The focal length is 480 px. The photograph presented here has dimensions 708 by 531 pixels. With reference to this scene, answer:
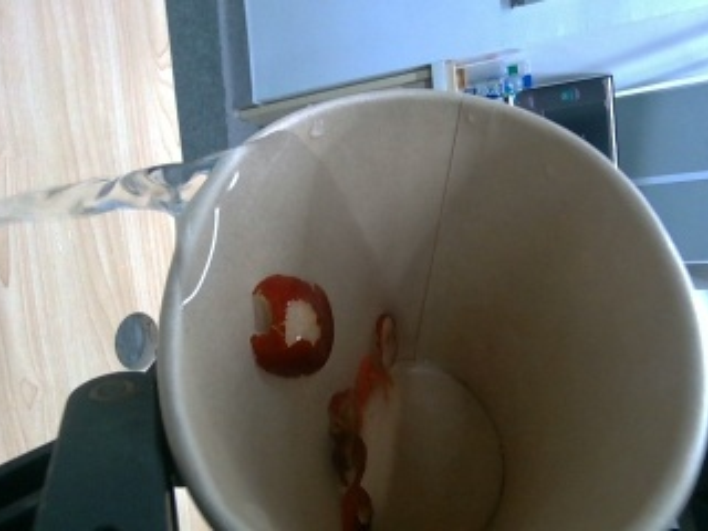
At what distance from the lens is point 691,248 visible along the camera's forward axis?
2.004 metres

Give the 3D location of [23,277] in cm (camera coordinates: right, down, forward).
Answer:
(-22.5, 0.8, 32.9)

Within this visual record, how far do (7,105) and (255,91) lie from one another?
53.93 inches

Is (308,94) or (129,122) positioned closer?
(129,122)

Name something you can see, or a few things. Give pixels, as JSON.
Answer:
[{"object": "tilted paper cup", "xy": [448, 321]}]

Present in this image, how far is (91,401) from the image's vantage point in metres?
0.071

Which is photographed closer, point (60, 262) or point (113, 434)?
point (113, 434)

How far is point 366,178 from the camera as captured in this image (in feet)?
0.354

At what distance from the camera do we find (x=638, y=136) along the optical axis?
197.5 cm

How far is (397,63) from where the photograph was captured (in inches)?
56.23

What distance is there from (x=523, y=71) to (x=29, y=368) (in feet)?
5.146

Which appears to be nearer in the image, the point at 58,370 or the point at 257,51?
the point at 58,370

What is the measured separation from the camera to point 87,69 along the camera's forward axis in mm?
386

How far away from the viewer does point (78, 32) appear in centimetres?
38.1

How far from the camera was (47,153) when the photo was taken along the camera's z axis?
0.351m

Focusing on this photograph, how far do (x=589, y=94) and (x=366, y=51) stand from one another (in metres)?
0.807

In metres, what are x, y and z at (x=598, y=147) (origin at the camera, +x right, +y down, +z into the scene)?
(0.860, -0.417, 1.670)

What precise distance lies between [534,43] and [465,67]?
0.654 ft
